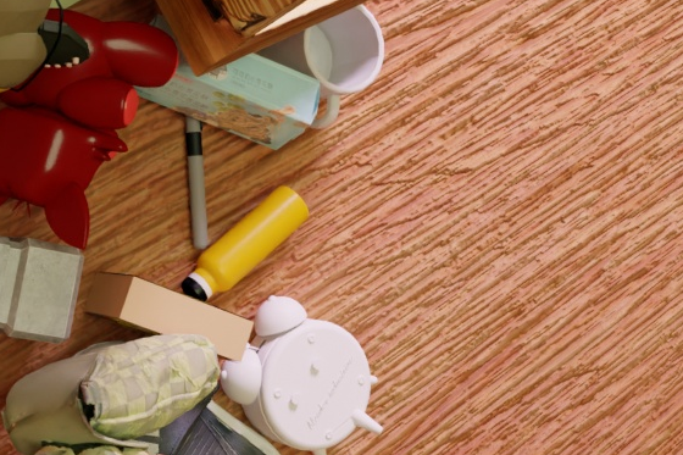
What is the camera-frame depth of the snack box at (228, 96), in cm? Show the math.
Edge pixels: (137, 87), (319, 97)
Real span across the line of sight ≈ 17.0 cm
Span in pixels = sqrt((319 - 137)^2 + (97 - 87)^2) = 182 px
Focal length ≈ 1120 px
Depth = focal length * real span / span in pixels = 1120 * 17.0 / 182 = 104.6 cm
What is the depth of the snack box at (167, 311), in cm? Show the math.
Edge pixels: (86, 286), (249, 340)
Real span across the line of sight ≈ 15.6 cm
Span in pixels = sqrt((249 - 86)^2 + (340 - 286)^2) = 172 px
Depth = focal length * real span / span in pixels = 1120 * 15.6 / 172 = 101.6 cm
